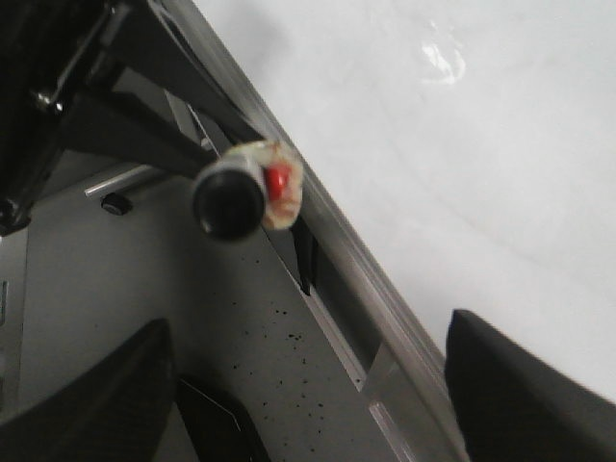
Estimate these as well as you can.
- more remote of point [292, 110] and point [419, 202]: point [292, 110]
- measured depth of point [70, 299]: 48in
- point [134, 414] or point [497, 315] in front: point [134, 414]
